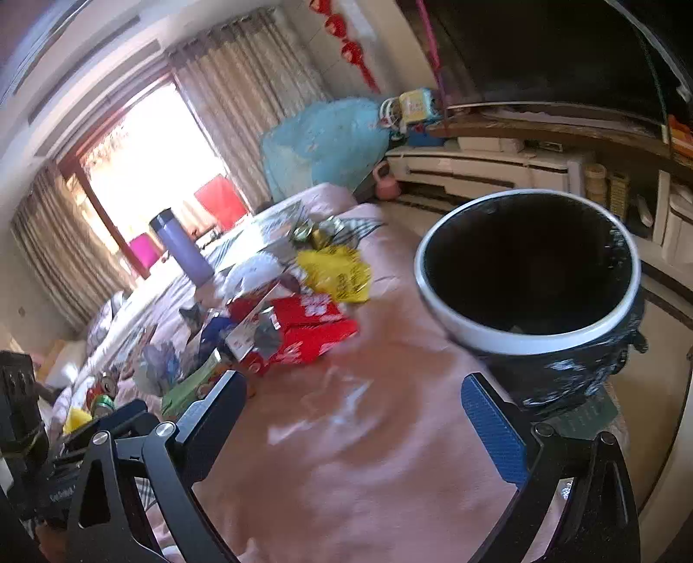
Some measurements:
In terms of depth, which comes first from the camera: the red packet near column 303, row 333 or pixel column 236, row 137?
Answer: The red packet near column 303, row 333.
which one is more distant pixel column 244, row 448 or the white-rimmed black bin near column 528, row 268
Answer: The white-rimmed black bin near column 528, row 268.
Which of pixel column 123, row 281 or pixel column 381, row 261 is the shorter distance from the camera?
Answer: Pixel column 381, row 261.
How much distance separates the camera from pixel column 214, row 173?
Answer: 114.8 in.
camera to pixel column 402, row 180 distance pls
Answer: 61.9 in.
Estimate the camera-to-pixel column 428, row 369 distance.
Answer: 6.5 in.
